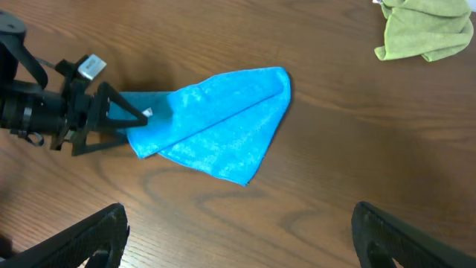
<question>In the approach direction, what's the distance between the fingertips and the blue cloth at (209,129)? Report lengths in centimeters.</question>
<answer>31.0 cm</answer>
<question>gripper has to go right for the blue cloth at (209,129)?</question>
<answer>nope</answer>
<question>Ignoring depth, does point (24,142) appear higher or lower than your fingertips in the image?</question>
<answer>higher</answer>
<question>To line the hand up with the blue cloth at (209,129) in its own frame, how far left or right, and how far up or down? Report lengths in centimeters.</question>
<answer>left 4.8 cm, down 9.7 cm</answer>
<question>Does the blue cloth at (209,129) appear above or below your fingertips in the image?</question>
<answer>above</answer>
